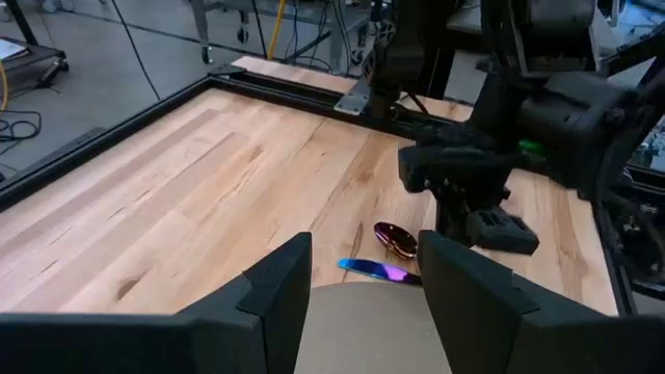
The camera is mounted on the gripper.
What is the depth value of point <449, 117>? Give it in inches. 26.7in
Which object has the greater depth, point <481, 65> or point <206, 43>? point <206, 43>
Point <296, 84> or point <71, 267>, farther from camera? point <296, 84>
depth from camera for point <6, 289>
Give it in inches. 13.6in
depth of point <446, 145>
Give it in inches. 13.2in
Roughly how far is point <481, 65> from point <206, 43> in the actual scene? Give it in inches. 112.8in
